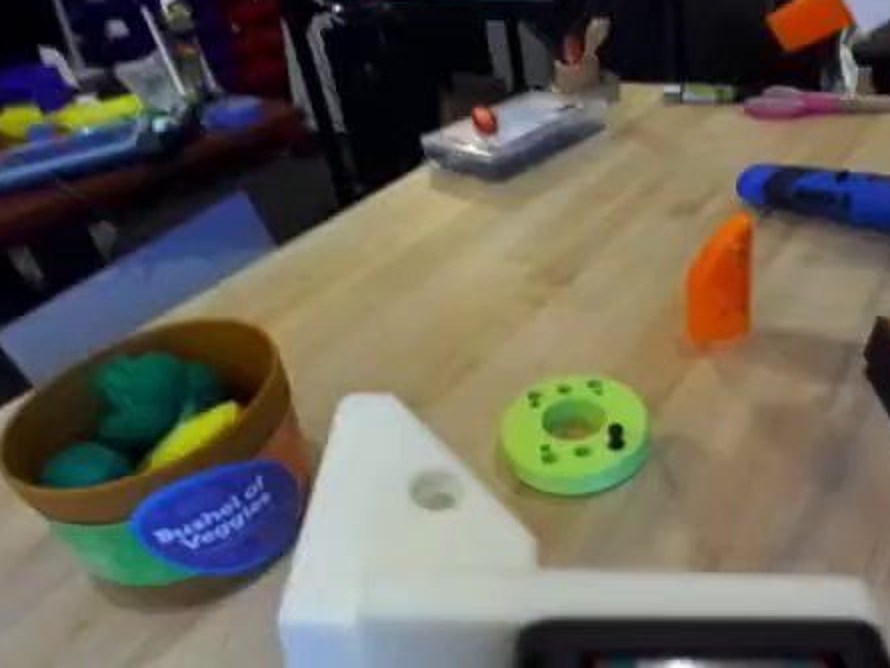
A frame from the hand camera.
What distance is there between the orange wedge at [721, 277] and the lime-green disc at [577, 435], in centimeters? -> 14.4
For a two-finger grasp, how wide is the orange wedge, in centimeters? -> 4.2
Let me know the length of the orange wedge. (in centimeters) -> 8.3
Now determine: the blue screwdriver or the orange wedge, which is farther from the camera? -> blue screwdriver
